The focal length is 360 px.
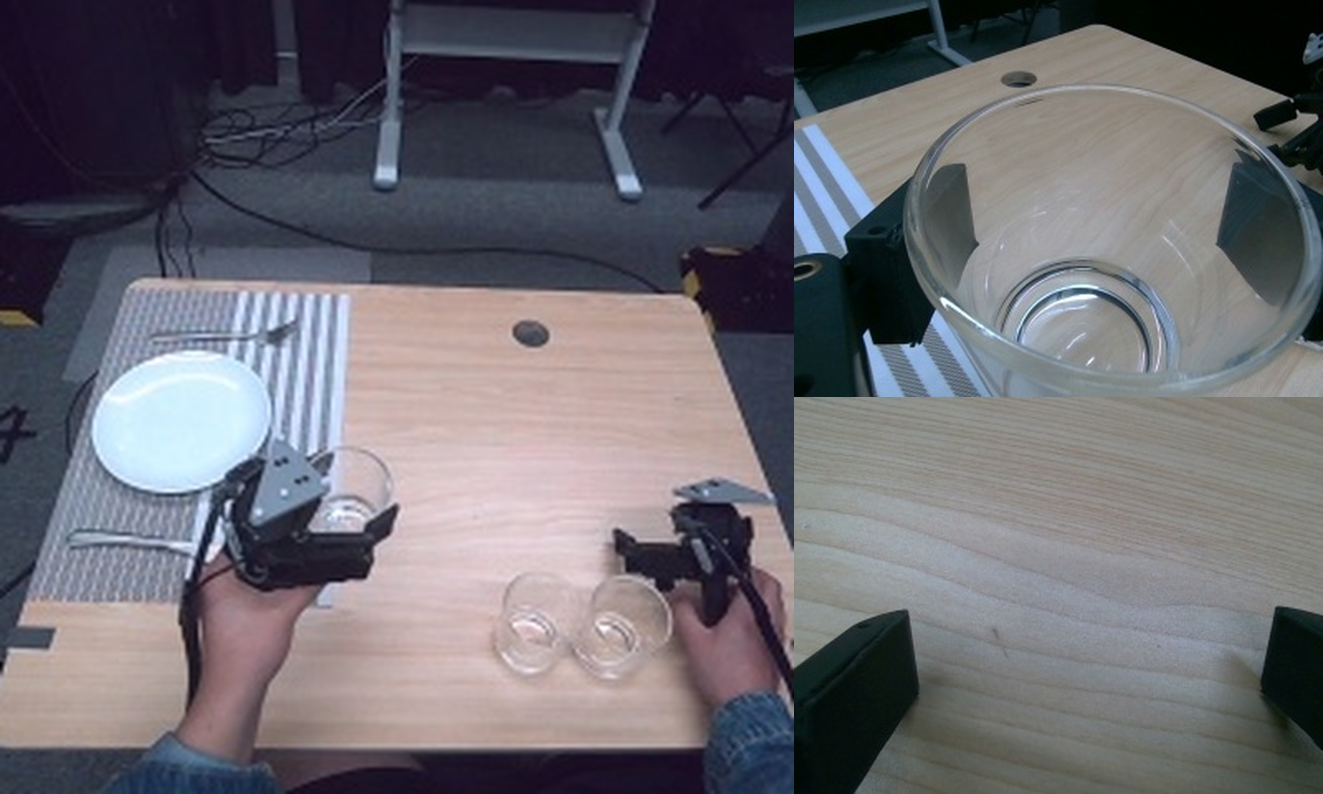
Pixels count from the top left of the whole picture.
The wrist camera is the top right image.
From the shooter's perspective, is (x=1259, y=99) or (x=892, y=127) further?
(x=1259, y=99)

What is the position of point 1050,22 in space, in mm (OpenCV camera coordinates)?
(-44, -1064, 2166)

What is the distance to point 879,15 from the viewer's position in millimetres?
1741

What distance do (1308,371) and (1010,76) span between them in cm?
46.5

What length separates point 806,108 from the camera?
1.613 metres

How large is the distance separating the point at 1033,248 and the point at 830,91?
2.010 metres

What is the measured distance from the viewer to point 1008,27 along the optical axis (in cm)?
226.3

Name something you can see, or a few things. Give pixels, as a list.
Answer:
- glass (1113, 248)

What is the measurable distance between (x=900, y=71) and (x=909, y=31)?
15.63 inches

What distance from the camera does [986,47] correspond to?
206.4 centimetres

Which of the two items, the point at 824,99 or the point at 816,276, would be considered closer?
the point at 816,276

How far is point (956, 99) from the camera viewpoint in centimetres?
46.4

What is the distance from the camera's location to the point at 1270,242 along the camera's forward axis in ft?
0.274

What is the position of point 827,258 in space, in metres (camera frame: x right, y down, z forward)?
(-0.045, 0.012, 0.071)

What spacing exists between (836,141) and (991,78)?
21.0cm

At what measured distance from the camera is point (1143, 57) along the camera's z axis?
1.824 ft

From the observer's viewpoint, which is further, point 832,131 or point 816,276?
point 832,131

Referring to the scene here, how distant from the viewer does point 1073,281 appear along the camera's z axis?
148mm
